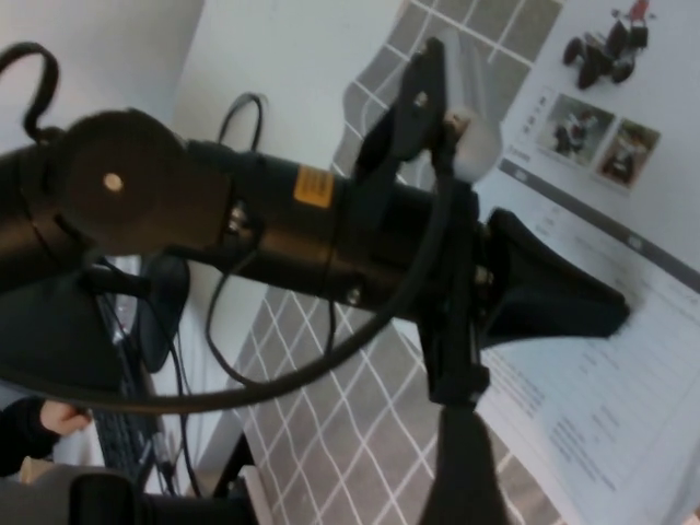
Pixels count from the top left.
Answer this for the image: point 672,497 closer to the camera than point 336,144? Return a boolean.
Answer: True
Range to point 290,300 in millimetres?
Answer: 626
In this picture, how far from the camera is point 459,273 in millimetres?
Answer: 283
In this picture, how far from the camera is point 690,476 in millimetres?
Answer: 285
